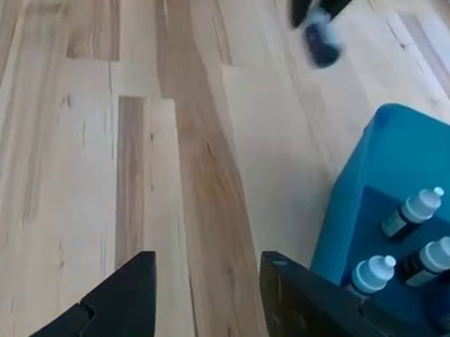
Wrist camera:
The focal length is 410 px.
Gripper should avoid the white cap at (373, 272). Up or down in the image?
up
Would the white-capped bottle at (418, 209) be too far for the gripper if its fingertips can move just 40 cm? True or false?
False
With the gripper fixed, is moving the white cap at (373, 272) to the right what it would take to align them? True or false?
False
